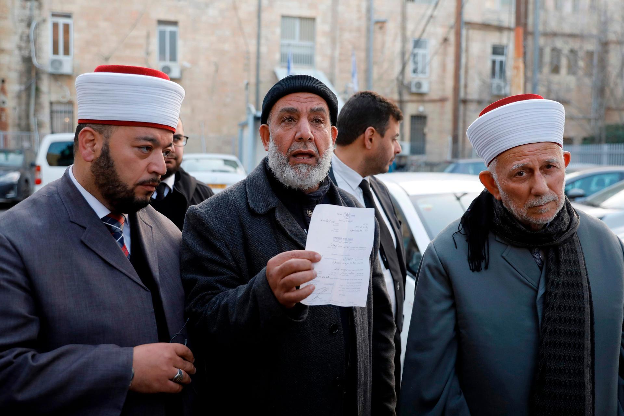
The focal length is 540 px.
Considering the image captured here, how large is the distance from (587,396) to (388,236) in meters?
1.70

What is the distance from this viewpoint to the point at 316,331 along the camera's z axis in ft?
7.53

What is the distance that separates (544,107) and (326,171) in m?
0.99

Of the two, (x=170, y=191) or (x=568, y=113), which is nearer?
(x=170, y=191)

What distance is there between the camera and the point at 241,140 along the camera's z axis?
20469 millimetres

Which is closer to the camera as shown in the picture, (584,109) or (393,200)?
(393,200)

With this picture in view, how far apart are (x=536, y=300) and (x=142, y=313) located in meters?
1.57

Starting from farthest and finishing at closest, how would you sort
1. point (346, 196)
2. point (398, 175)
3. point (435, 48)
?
point (435, 48) > point (398, 175) > point (346, 196)

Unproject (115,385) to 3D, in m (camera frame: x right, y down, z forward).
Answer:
(-0.66, 0.60, 1.82)

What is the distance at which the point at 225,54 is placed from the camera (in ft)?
75.4

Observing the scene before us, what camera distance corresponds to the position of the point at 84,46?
21688mm

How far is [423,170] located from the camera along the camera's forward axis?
22.4 m

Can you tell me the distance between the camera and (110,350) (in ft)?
6.06

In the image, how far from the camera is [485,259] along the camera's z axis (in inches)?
90.0

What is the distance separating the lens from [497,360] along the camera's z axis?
7.16 ft

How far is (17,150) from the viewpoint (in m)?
16.2

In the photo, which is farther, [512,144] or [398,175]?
[398,175]

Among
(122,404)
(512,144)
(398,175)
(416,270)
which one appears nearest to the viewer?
(122,404)

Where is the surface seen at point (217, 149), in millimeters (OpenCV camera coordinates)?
(-4034, -2484, 22969)

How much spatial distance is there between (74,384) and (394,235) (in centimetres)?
246

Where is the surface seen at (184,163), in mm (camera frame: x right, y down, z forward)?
(-3029, -1049, 12844)

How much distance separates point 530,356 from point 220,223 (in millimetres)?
1388

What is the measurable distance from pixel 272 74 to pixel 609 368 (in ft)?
74.0
